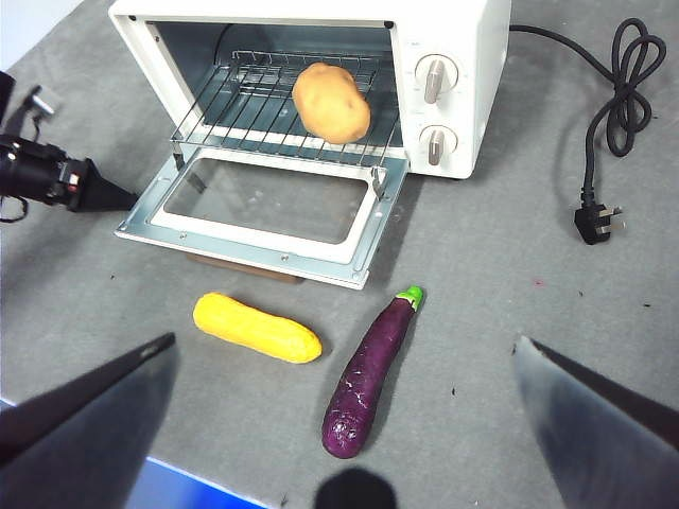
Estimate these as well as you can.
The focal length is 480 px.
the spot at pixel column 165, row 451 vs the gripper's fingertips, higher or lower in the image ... lower
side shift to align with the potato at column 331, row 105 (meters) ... left: 0.014
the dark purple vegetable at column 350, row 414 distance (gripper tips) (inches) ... 10.0
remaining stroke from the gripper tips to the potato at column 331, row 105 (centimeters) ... 34.9
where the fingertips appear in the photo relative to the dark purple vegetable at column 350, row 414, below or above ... above
